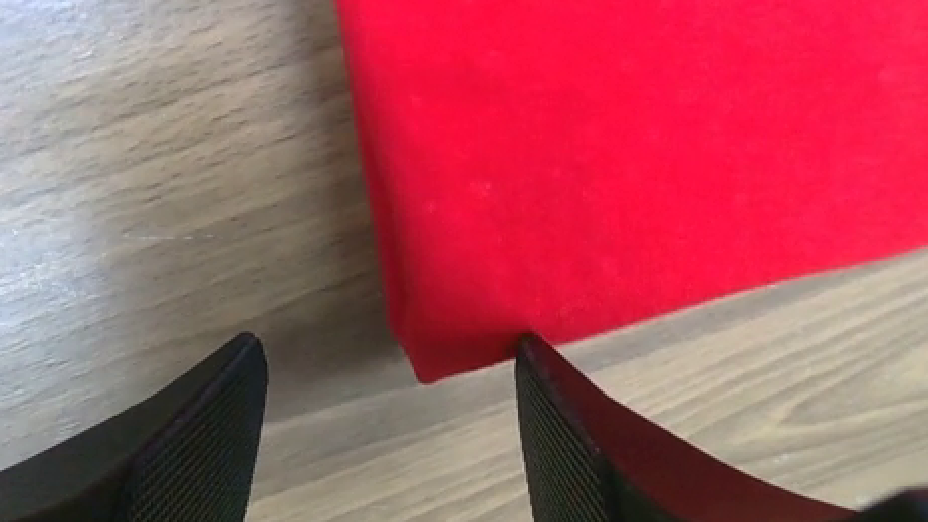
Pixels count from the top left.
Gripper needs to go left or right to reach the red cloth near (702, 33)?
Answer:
Right.
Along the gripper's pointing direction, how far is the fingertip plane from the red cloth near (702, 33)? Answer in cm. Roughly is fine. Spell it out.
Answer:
Four centimetres.
